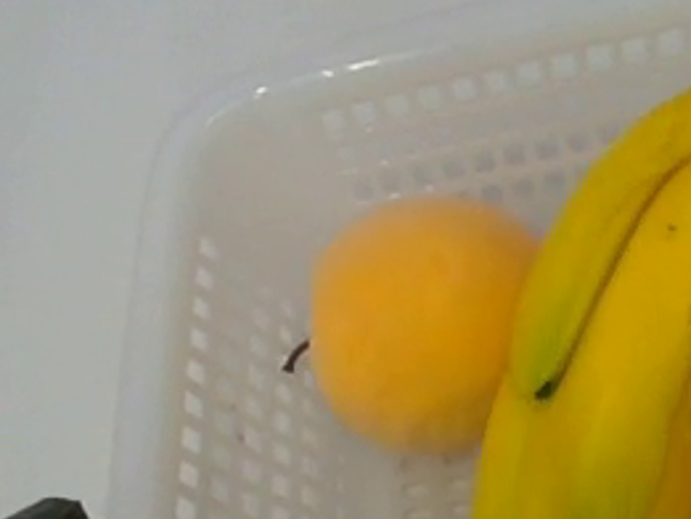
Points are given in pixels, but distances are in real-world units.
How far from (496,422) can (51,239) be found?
276 millimetres

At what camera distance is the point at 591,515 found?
22.5 centimetres

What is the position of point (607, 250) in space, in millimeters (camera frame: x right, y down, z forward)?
(62, -2, 242)

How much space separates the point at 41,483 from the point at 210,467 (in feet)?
0.47

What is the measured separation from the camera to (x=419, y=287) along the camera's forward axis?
0.962ft

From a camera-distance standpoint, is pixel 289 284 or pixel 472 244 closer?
pixel 472 244

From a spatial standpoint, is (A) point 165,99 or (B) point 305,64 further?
(A) point 165,99

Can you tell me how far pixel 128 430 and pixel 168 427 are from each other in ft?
0.03

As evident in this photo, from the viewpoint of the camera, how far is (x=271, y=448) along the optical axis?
31.5 cm

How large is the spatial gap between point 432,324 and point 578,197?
0.06 meters

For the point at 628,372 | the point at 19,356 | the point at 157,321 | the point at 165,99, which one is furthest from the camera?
the point at 165,99

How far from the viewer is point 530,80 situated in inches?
12.40

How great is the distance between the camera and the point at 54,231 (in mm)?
471

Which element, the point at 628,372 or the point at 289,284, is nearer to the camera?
the point at 628,372

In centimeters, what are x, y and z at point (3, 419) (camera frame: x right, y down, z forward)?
(-13.7, 6.5, 42.3)

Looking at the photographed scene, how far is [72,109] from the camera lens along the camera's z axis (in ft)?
1.68

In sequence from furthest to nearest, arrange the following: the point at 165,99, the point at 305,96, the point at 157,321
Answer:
the point at 165,99 → the point at 305,96 → the point at 157,321

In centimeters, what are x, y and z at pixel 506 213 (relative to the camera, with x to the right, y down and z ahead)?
(5.4, -1.5, 34.7)

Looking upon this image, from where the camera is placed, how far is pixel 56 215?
476mm

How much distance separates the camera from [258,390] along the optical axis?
0.32 metres

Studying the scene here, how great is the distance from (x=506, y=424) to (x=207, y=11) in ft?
1.07

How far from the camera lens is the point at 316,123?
0.33m
